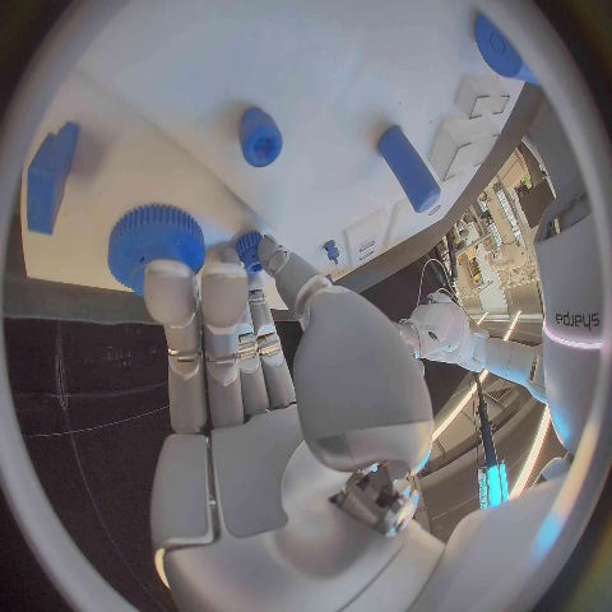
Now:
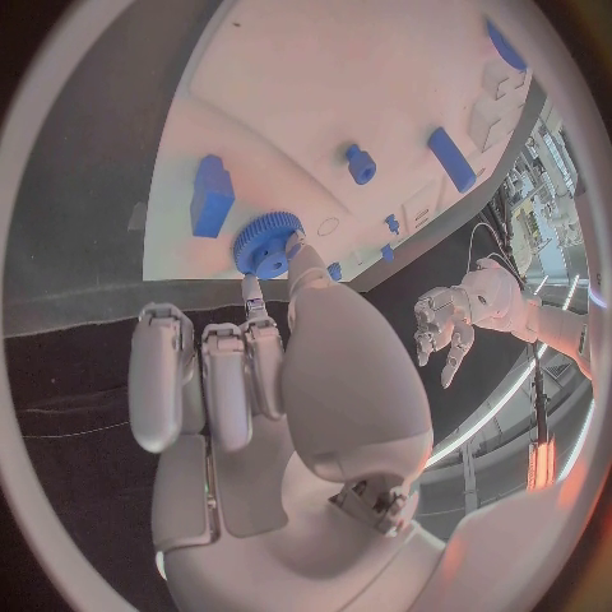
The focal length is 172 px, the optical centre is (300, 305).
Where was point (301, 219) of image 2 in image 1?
[202, 227]
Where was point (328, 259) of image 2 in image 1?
[252, 283]
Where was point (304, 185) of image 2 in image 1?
[197, 176]
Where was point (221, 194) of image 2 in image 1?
moved
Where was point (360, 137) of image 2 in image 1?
[266, 100]
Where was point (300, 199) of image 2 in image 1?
[195, 197]
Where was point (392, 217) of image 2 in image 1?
[331, 243]
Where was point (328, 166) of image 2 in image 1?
[215, 142]
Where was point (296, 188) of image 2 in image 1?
[186, 179]
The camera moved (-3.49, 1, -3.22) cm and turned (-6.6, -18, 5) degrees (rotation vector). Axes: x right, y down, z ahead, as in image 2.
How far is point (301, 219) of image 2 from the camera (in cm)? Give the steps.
Same point in image 1: (202, 227)
Lens distortion: too large to triangulate
Depth ≈ 13.7 cm
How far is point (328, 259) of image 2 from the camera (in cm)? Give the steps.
Same point in image 1: (252, 283)
Lens distortion: too large to triangulate
Depth ≈ 23.7 cm
